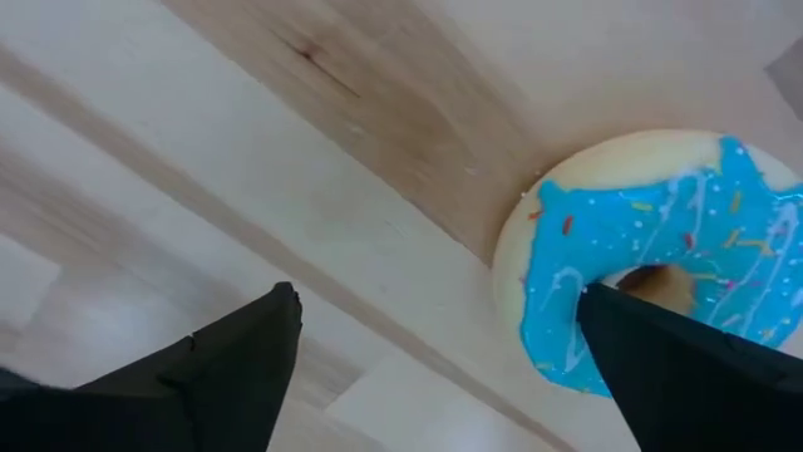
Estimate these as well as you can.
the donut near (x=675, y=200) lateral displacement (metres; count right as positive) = 0.053
